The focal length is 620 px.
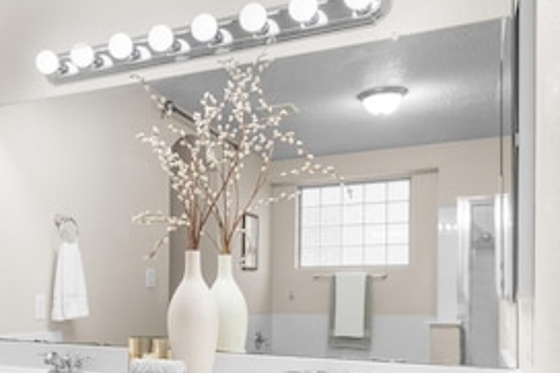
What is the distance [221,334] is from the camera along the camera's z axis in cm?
199

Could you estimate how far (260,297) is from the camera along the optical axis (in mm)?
2000

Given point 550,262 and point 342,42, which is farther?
point 342,42

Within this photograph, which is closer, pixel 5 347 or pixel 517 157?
pixel 517 157

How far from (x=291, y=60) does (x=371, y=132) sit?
34 centimetres

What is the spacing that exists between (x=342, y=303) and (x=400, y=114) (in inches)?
22.9

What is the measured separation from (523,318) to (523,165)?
1.23 feet

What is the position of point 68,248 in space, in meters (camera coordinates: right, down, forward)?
(-0.79, 0.23, 2.24)

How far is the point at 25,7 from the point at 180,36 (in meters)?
0.72

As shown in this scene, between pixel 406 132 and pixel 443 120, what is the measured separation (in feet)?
0.33

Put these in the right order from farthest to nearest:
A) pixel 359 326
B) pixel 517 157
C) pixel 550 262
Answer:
pixel 359 326, pixel 517 157, pixel 550 262

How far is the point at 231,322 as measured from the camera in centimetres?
199

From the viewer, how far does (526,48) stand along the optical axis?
1.43 meters

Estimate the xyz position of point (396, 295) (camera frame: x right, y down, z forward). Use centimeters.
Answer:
(33, 33, 192)

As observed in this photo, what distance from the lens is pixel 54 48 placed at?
7.78ft

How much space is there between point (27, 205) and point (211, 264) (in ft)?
2.70

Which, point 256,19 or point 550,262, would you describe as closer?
point 550,262

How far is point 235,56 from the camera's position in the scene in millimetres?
2151

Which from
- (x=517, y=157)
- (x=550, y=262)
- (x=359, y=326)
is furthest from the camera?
(x=359, y=326)

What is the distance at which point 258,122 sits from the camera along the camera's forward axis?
210cm

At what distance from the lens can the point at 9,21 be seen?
8.01ft

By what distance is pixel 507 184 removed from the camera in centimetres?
182

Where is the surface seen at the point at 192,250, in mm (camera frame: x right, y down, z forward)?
(-286, 209, 2011)
